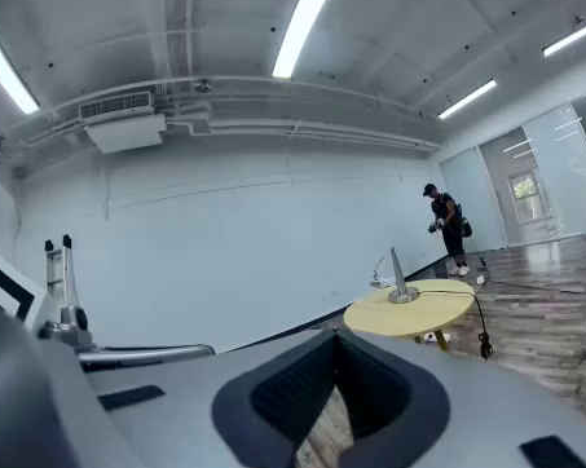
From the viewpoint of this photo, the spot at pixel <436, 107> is 331 cm away.
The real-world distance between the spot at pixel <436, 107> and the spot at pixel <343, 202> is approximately 346 cm.
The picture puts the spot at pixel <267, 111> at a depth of 287 cm.
